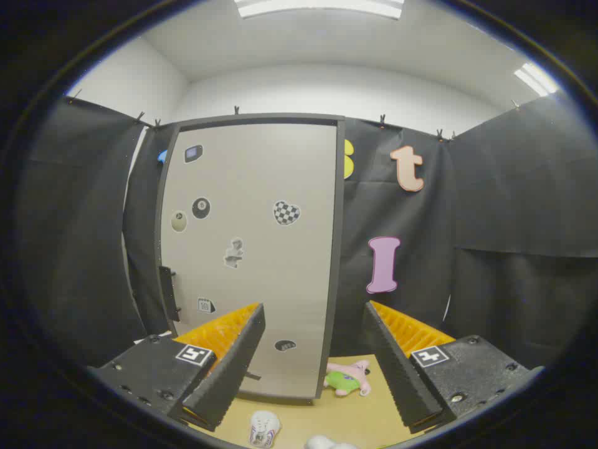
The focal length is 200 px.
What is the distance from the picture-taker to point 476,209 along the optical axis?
65.5 cm

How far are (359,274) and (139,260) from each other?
1.236 meters

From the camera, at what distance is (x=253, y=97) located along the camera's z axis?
3.617 feet

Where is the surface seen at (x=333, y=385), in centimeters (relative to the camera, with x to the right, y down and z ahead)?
(10.8, 64.6, 49.2)

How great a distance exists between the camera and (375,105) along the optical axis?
102.6 cm

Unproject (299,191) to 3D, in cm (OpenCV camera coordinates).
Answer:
(0.1, -6.8, 36.6)

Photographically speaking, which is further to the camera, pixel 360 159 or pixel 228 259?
pixel 360 159

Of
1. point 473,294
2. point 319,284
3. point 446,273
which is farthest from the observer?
point 446,273

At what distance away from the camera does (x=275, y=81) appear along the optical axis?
3.618 feet

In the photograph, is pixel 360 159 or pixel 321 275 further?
pixel 360 159

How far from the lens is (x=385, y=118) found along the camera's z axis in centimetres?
101.0

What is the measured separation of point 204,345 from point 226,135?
426mm

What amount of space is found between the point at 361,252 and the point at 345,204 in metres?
0.266

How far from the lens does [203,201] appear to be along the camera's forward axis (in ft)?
1.222

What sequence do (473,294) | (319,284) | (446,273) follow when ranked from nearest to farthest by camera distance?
(319,284)
(473,294)
(446,273)

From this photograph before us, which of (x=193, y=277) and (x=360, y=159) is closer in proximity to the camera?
(x=193, y=277)

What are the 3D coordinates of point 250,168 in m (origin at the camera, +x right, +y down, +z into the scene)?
(-0.093, -0.122, 0.371)

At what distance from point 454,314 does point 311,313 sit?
0.889 metres

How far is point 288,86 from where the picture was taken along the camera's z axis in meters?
1.089

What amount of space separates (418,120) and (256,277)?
138.6 centimetres

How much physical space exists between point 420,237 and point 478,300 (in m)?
0.481

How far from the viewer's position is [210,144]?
37.8cm

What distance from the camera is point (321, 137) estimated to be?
37.0 centimetres
